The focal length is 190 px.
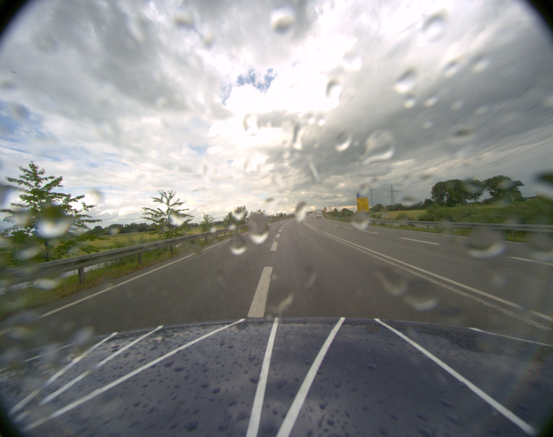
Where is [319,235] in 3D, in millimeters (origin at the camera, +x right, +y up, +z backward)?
(3448, -1249, -16183)

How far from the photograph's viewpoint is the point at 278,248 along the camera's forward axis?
10453mm

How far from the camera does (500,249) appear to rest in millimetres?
8165

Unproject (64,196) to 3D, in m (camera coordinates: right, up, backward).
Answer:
(-11.04, 1.26, -10.06)

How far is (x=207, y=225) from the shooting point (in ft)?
96.8

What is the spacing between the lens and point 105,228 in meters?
11.3

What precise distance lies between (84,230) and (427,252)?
1675 cm

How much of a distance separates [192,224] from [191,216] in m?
0.96

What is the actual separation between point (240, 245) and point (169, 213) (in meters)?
11.3

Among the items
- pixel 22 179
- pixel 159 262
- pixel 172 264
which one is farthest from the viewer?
pixel 22 179

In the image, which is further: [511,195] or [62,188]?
[511,195]

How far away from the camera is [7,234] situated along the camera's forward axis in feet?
26.7

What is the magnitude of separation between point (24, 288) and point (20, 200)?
29.7 feet

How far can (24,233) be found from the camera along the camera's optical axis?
28.5 feet

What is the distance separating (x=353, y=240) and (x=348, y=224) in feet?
67.0

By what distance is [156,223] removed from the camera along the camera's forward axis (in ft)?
60.4

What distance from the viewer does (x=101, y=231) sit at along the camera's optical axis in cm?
1122

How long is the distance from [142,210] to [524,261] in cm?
2305

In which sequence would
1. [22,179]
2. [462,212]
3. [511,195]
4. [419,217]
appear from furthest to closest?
[419,217], [462,212], [511,195], [22,179]

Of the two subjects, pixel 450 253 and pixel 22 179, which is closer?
pixel 450 253

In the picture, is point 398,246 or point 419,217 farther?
point 419,217

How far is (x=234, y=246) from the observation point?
1166 cm

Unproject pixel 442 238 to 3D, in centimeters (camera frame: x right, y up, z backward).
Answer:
(1035, -111, -1221)
